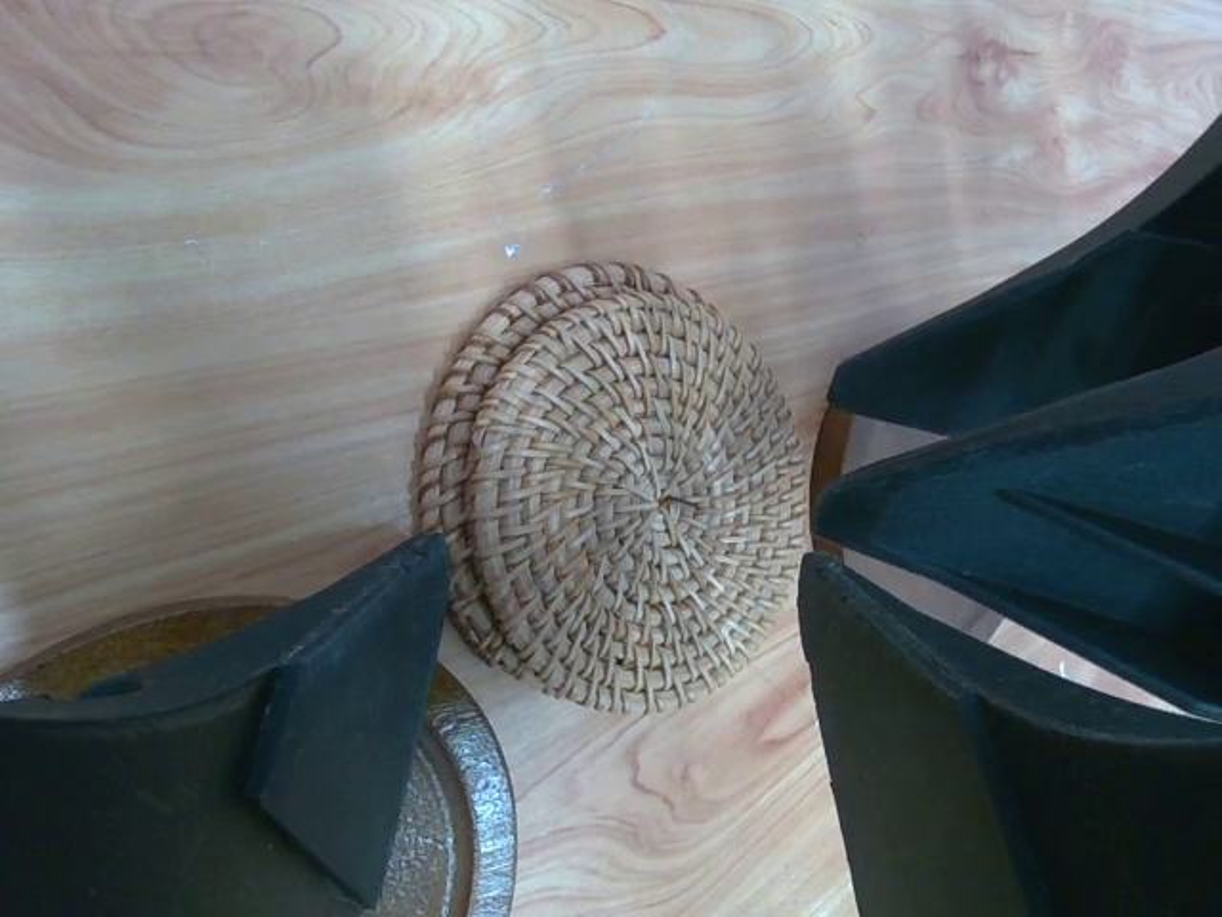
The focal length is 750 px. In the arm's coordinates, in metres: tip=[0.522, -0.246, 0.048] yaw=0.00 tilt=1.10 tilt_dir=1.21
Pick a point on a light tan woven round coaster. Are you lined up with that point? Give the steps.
Light tan woven round coaster: at (638, 486)
Going straight down, the gripper lands at: (576, 556)
Error right in the picture ≈ 0.016 m
Error up in the picture ≈ 0.016 m
Picture right, in the arm's axes = (cos(yaw), sin(yaw)) = (cos(0.00), sin(0.00)) = (1.000, 0.000)
Picture up, in the arm's axes = (-sin(yaw), cos(yaw)) = (0.000, 1.000)
Move = error right · picture right + error up · picture up = 0.016 · (1.000, 0.000) + 0.016 · (0.000, 1.000) = (0.016, 0.016) m
Target = tip + move = (0.522, -0.246) + (0.016, 0.016) = (0.538, -0.230) m
Distance to move = √(0.016² + 0.016²) = 0.023 m
Lined up (within 0.02 m)? 0.023 ≥ 0.02, so no
